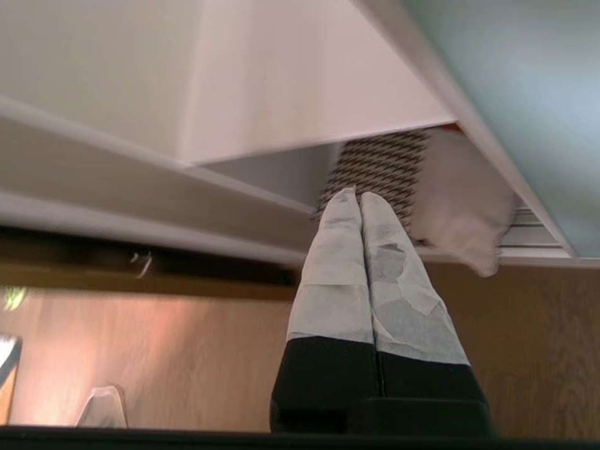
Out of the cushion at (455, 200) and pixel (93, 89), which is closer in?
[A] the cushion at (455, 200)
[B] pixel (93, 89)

B

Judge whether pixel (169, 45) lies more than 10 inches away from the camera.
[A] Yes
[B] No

A

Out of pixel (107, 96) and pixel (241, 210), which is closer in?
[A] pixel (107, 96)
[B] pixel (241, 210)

A

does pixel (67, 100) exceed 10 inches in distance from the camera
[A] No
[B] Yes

B

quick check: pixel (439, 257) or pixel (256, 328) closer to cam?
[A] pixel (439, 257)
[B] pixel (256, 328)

A

